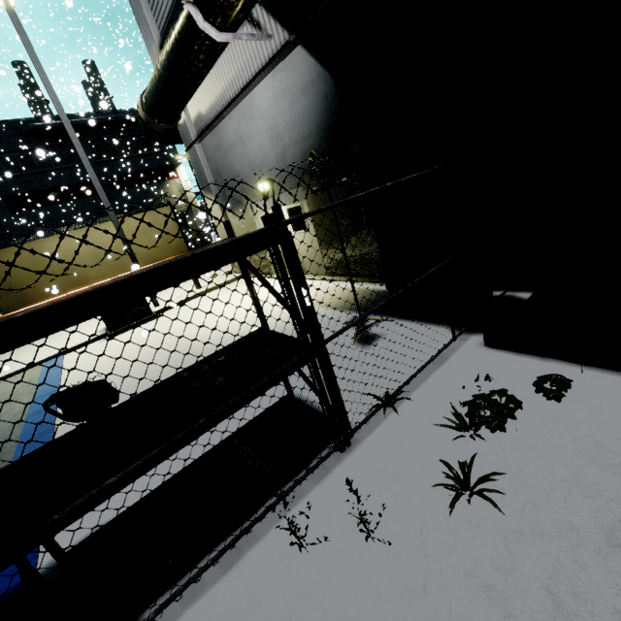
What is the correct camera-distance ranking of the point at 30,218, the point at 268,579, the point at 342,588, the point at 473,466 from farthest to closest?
the point at 30,218 → the point at 473,466 → the point at 268,579 → the point at 342,588

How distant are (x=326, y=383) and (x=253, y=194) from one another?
8.58 m

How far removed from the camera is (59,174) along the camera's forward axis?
28625 mm

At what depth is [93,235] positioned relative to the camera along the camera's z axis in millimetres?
13523

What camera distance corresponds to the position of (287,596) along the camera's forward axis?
6.47ft

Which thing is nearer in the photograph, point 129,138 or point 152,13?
point 152,13

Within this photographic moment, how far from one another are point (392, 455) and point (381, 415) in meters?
0.51

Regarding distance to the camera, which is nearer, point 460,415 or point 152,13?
point 460,415

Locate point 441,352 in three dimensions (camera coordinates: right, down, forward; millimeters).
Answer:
(1584, 512, 3770)

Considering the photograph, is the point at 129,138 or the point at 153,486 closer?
the point at 153,486

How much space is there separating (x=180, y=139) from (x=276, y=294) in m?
12.0

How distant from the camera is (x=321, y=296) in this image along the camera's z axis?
7406 millimetres

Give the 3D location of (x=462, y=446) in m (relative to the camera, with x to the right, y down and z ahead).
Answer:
(1.27, 1.14, 2.59)

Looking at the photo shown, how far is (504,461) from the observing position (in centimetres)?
238

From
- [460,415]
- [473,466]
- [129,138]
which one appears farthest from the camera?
[129,138]

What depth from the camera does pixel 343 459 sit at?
2828 mm

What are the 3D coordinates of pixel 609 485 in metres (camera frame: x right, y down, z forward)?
(1.95, 1.14, 2.03)

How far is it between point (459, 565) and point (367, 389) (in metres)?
1.90

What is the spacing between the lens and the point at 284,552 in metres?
2.23

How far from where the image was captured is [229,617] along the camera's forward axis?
6.39 ft

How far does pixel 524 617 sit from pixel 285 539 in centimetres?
147

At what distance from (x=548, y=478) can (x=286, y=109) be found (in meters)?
8.03

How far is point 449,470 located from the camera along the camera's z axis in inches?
93.6
